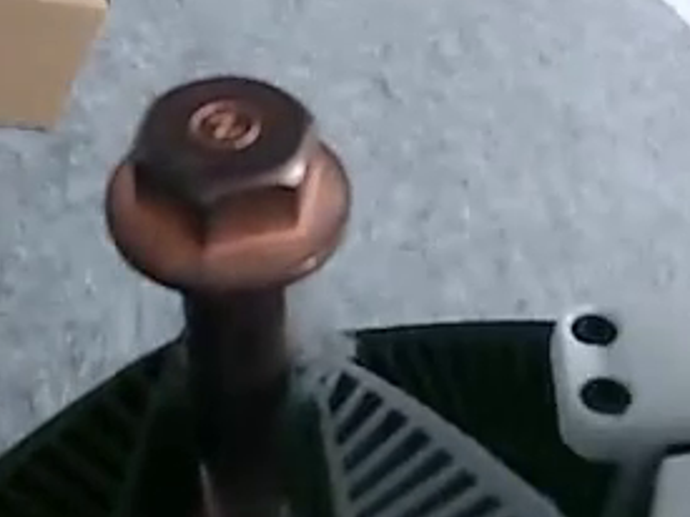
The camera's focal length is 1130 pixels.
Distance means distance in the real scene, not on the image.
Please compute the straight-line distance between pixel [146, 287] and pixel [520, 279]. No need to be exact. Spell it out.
Fifteen centimetres
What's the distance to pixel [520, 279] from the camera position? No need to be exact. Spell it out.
Forty-one centimetres
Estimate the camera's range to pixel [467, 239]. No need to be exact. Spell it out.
Forty-one centimetres
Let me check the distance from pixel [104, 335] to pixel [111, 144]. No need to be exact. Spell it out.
Eight centimetres
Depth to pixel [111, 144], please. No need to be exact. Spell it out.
Thirty-five centimetres
